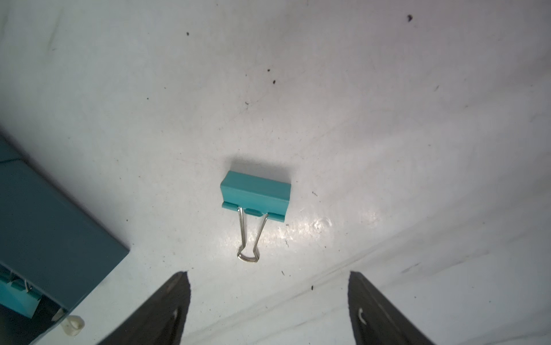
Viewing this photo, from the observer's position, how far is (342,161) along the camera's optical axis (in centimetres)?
13.8

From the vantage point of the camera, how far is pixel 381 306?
7.1 cm

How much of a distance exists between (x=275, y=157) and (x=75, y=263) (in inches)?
7.39

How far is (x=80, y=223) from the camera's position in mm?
179

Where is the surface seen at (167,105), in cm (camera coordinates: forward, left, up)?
(14.5, 7.6, 4.7)

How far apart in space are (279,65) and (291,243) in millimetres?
130

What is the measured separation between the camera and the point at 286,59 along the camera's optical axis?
0.12 meters

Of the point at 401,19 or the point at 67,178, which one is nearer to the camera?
the point at 401,19

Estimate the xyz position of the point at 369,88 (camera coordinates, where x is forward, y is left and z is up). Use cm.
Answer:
(12.2, -6.4, 4.9)

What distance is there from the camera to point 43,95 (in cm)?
15.5

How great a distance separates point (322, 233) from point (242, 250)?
0.07 metres

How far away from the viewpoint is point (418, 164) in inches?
5.17

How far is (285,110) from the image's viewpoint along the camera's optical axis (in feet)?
0.44

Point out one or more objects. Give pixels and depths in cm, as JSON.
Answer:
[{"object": "loose teal clip", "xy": [256, 191], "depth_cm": 13.9}]

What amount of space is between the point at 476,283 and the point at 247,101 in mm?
224

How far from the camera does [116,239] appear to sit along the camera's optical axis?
197mm

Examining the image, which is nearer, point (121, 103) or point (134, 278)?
point (121, 103)
